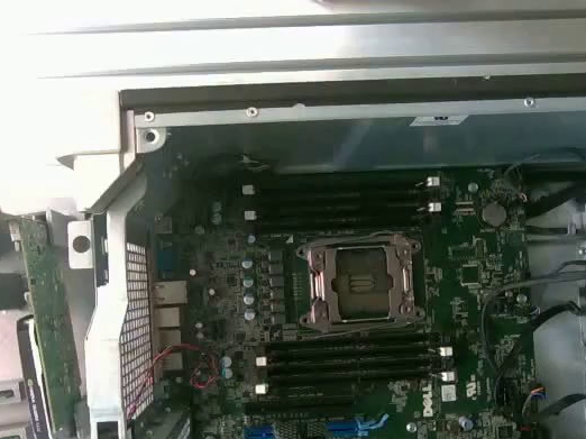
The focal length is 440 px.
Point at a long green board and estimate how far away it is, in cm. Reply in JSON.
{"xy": [43, 337], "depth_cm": 29.8}
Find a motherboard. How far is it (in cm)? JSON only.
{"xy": [256, 280], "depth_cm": 35.8}
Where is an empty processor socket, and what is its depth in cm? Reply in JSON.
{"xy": [360, 280], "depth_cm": 35.9}
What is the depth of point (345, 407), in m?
0.36
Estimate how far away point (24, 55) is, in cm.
37.9
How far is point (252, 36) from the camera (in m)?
0.39
